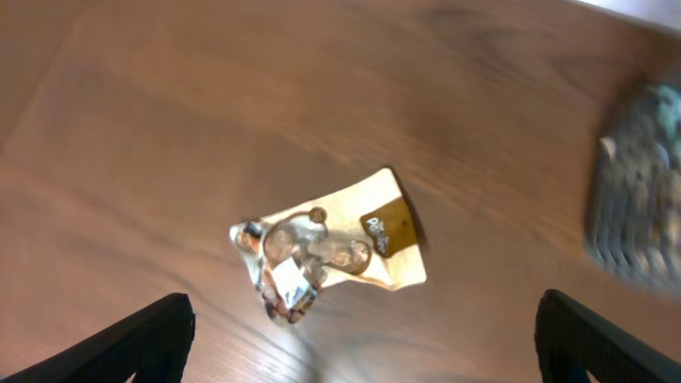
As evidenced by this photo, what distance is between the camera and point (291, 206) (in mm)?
475

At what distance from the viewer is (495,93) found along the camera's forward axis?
48.6cm

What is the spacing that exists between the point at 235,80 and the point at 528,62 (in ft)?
1.39

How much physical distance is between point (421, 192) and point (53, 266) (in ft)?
1.72

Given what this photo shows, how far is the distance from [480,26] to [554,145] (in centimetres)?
20.3

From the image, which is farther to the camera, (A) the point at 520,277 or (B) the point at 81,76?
(B) the point at 81,76

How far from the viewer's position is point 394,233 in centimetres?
45.2

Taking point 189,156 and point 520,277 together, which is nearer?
point 520,277

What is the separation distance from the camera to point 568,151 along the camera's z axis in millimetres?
466

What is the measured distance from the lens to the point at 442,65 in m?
0.50

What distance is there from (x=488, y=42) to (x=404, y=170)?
0.23 meters

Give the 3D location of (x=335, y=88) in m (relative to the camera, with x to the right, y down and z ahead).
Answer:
(-0.010, -0.149, 0.500)

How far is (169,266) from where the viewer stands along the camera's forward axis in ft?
1.54

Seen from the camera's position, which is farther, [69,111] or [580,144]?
[69,111]

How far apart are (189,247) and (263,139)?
180 millimetres

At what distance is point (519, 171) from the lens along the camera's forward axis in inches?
18.34

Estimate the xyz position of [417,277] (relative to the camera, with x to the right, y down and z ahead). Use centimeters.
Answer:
(9.7, 11.1, 44.9)

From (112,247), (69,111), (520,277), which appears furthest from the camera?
(69,111)

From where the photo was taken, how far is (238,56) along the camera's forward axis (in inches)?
20.38

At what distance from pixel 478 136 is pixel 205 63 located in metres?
0.41

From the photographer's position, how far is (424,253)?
0.46 meters

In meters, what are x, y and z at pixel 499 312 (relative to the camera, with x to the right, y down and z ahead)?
(0.200, 0.154, 0.438)

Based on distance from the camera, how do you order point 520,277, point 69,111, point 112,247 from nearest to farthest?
point 520,277, point 112,247, point 69,111
